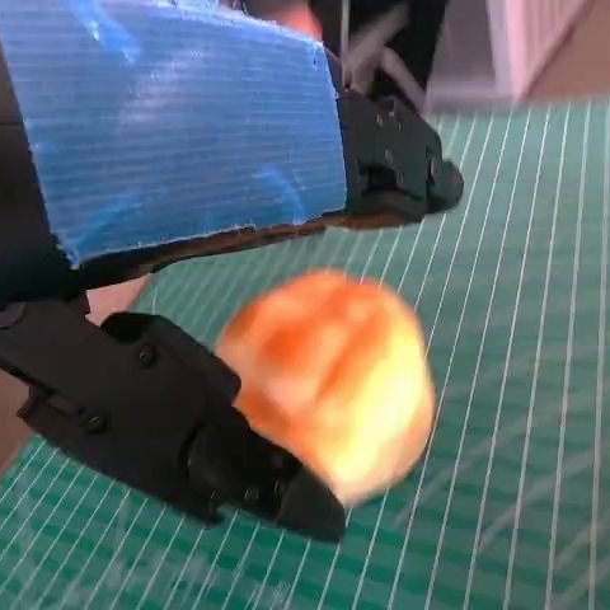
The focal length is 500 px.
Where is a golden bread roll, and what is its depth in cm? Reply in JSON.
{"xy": [324, 350], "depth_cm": 13.8}
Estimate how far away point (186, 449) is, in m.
0.085
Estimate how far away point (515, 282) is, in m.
0.194
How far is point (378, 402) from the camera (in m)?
0.134
